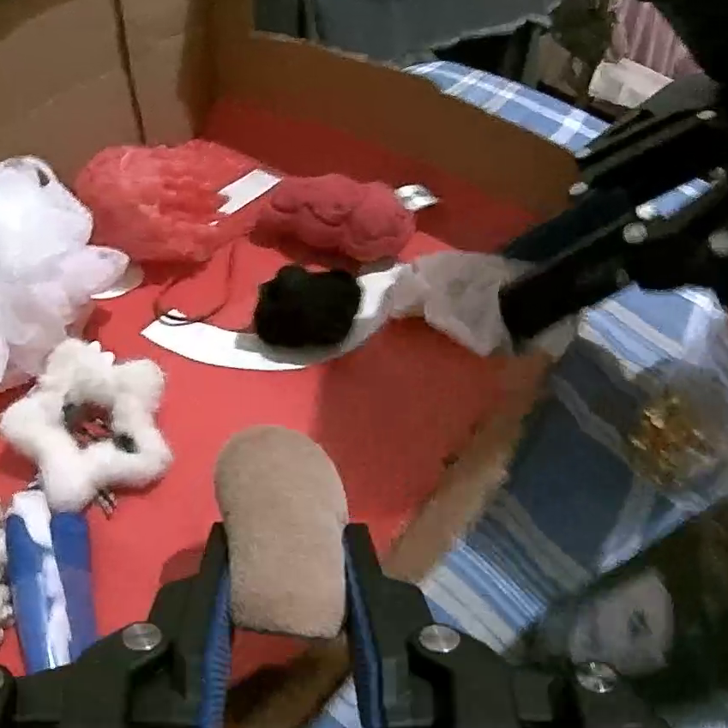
Query: Tap the red pouf on its left side, camera view. Does the red pouf end up closer or farther, relative to the dark red plush?
Result: Closer
Query: Imagine looking back at the camera from the far side of the scene. Would the dark red plush be on your right or left compared to the red pouf?
Result: Left
